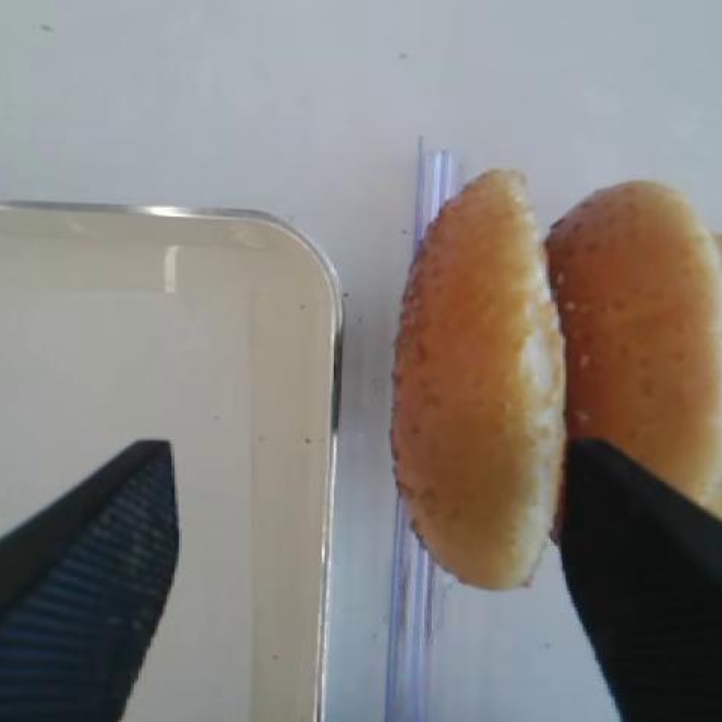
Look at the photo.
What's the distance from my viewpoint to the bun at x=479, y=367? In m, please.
~0.130 m.
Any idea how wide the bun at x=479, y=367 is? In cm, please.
~3.4 cm.
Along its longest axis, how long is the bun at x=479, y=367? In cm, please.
~8.3 cm.
